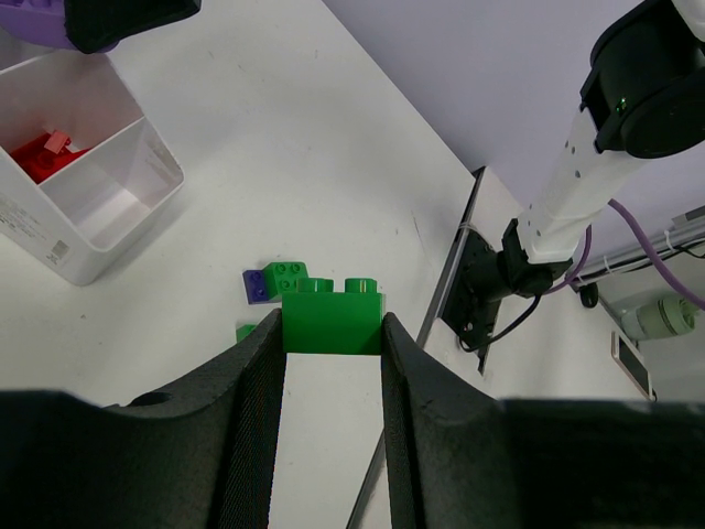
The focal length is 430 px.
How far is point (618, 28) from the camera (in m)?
0.31
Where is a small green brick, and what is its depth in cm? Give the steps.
Position in the image: (282, 276)
Edge pixels: (265, 283), (307, 273)
Size in the image = √((307 − 265)² + (283 − 273)²) = 43 px
Real size ≈ 4.2 cm
Depth = focal length × real size ÷ size in the image = 430 × 4.2 ÷ 43 = 42.0 cm
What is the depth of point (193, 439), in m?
0.06
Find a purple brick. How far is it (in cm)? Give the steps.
Position in the image: (256, 287)
Edge pixels: (252, 270), (259, 303)
Size in the image = √((259 − 252)² + (303 − 270)²) = 34 px
Real size ≈ 3.2 cm
Depth = focal length × real size ÷ size in the image = 430 × 3.2 ÷ 34 = 40.5 cm
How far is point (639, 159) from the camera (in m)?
0.34
